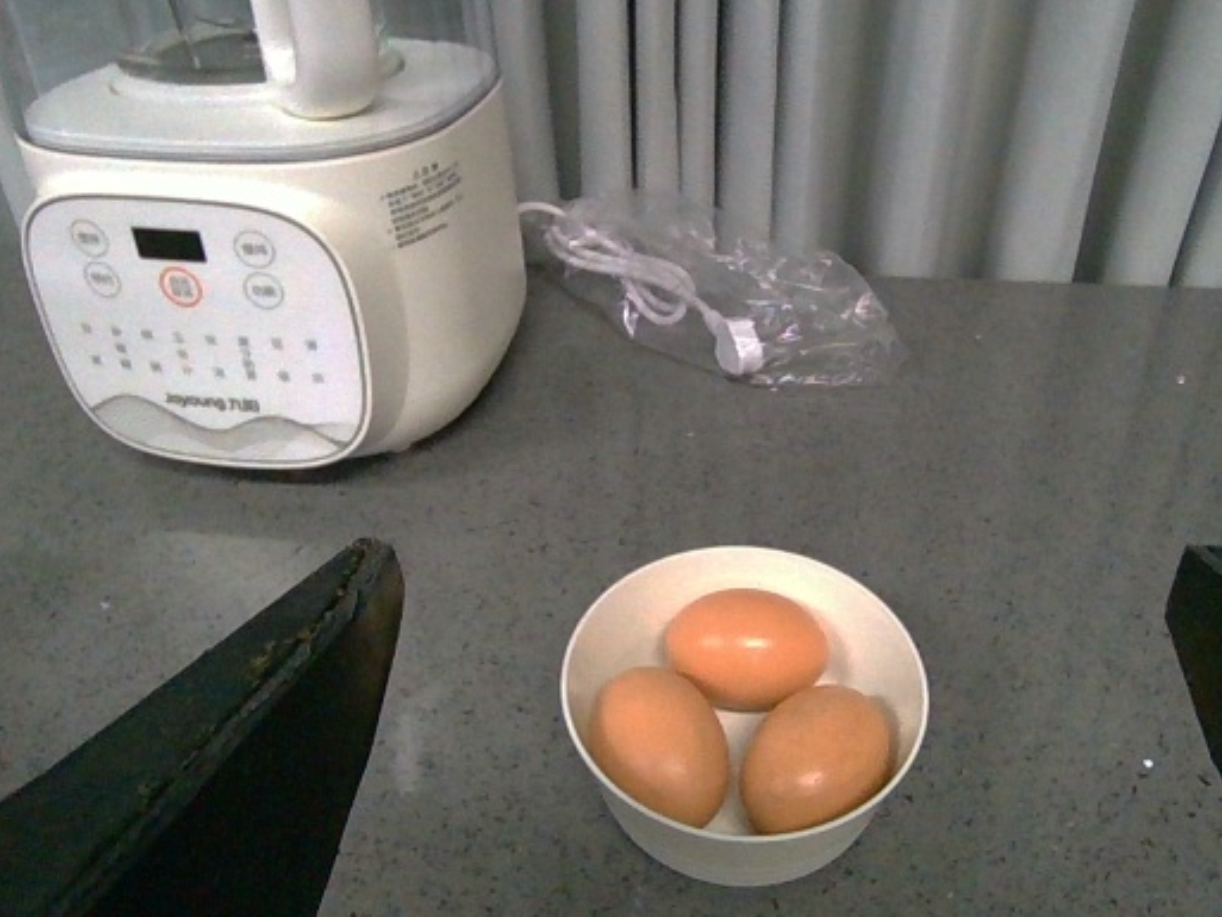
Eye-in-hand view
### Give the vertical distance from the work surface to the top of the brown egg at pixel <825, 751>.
4.7 centimetres

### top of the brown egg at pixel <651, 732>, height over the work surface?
4.5 centimetres

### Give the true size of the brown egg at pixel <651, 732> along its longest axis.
5.1 centimetres

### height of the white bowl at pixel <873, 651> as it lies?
4.5 centimetres

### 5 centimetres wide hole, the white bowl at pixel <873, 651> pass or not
No

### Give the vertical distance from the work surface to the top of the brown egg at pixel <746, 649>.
4.6 centimetres

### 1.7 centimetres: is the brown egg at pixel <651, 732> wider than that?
Yes

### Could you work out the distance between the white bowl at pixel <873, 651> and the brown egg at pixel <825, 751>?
5.6 centimetres

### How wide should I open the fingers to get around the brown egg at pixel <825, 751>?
4.4 centimetres

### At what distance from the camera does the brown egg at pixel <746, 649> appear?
32.4 centimetres

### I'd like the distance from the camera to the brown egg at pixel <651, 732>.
29.3 centimetres

